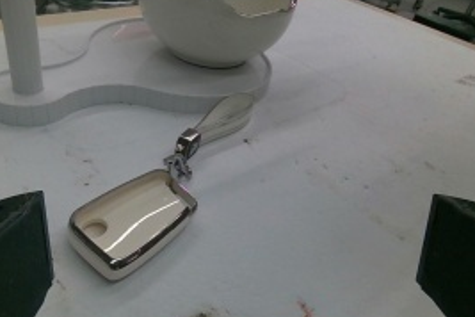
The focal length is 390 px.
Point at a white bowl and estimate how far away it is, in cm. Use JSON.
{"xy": [217, 15], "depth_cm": 28.4}
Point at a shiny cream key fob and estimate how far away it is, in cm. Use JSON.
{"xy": [134, 218], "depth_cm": 19.9}
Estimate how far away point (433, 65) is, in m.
0.48
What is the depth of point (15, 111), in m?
0.25
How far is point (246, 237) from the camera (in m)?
0.21
